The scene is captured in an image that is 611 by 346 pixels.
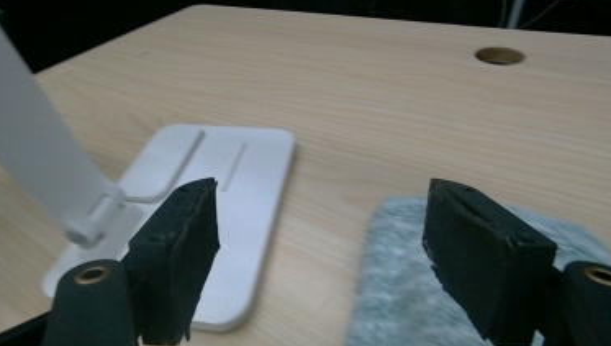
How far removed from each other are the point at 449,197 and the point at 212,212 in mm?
60

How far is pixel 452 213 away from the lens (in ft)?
0.28

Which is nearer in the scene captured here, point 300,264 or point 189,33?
point 300,264

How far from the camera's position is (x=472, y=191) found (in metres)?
0.09

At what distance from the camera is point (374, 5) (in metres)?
2.03

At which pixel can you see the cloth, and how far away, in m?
(420, 310), 0.149 m

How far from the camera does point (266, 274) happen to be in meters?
0.21

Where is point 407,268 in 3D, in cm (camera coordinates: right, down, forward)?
(4.7, 4.5, 16.8)

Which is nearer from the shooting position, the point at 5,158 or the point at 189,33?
the point at 5,158

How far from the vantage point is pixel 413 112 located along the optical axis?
326 millimetres

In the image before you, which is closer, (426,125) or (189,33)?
(426,125)

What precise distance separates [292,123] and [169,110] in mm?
138

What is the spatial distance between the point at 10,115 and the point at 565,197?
1.031 feet

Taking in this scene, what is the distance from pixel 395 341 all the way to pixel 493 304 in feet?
0.29

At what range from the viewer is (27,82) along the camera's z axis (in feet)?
0.52

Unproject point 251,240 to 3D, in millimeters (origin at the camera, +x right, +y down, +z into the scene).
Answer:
(-33, 40, 211)

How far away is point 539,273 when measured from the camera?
0.223ft

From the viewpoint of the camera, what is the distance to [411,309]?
0.15 meters
